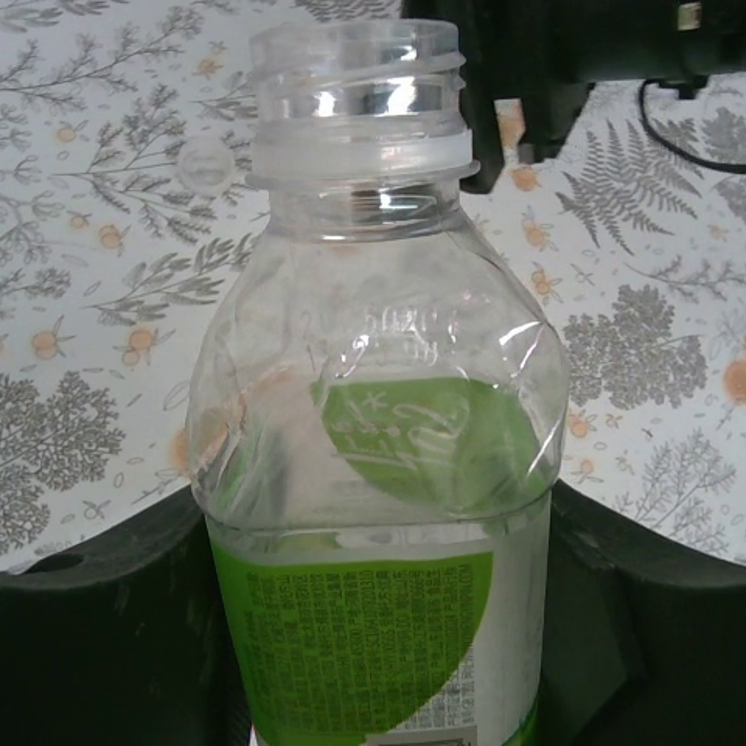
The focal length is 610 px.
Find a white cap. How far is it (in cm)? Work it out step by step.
Position in the image: (207, 160)
Endpoints: (187, 141), (224, 188)
Size in pixels = √((224 - 187)² + (188 - 141)²) = 60 px
Actual size ≈ 3.7 cm
Distance = focal length · actual size / size in pixels = 610 · 3.7 / 60 = 37.6 cm
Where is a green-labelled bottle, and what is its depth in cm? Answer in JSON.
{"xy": [373, 467], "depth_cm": 7.8}
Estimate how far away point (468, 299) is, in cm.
8.4
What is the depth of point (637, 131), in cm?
46.4
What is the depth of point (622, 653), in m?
0.061
